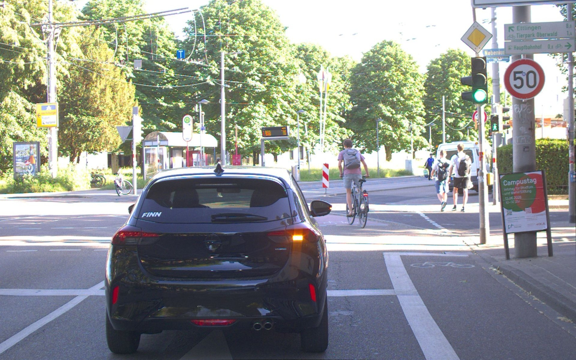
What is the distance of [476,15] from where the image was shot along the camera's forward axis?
1483cm

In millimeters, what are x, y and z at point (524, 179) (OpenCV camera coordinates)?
(8252, 125, 35569)

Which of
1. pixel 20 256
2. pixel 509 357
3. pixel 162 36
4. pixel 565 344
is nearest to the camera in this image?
pixel 509 357

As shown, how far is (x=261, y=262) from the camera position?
23.9 feet

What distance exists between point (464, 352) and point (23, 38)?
162ft

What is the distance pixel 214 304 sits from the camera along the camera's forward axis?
7170mm

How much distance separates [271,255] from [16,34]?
4993 cm

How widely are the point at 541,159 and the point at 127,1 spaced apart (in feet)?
149

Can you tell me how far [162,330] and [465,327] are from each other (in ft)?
10.6

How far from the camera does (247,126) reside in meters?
65.4

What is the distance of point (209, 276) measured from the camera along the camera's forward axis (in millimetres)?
7242

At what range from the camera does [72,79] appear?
60.1 meters

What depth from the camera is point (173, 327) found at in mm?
7179

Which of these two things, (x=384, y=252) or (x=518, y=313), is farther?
(x=384, y=252)

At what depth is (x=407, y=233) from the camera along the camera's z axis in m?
20.8

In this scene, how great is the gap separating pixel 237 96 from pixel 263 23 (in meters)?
5.46

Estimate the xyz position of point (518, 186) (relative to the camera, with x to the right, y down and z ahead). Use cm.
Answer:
(807, 36, 3568)

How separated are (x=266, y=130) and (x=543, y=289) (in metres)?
62.9

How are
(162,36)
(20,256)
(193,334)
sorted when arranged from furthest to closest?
1. (162,36)
2. (20,256)
3. (193,334)

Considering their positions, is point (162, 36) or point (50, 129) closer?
point (50, 129)

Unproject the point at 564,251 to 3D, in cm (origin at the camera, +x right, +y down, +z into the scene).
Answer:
(443, 118, 1634)

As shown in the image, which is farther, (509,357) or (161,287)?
(509,357)

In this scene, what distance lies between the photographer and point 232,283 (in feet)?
23.8
